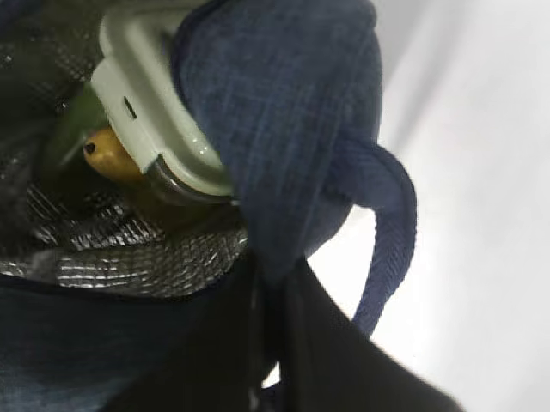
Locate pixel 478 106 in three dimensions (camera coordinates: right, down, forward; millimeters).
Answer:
(141, -59, 298)

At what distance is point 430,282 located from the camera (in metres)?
0.31

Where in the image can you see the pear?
(111, 154)

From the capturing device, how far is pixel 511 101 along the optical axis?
0.967 feet

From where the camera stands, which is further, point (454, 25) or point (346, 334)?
point (454, 25)

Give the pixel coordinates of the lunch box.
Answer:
(146, 93)

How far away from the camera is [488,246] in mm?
303

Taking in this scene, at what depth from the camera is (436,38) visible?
0.979 feet

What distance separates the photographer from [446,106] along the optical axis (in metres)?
0.30

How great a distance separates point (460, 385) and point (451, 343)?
0.03 metres

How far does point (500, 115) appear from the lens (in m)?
0.30

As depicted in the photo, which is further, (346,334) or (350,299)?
(350,299)

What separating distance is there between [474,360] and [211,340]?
29.9cm

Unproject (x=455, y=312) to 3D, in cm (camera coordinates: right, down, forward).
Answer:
(13.1, 8.9, 31.0)

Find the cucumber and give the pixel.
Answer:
(73, 129)

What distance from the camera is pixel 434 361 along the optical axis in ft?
1.03

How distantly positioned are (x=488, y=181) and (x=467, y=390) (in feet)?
0.51

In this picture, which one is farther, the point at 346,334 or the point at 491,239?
the point at 491,239

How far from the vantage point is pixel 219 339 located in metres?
0.08

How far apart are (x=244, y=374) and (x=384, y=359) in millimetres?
23
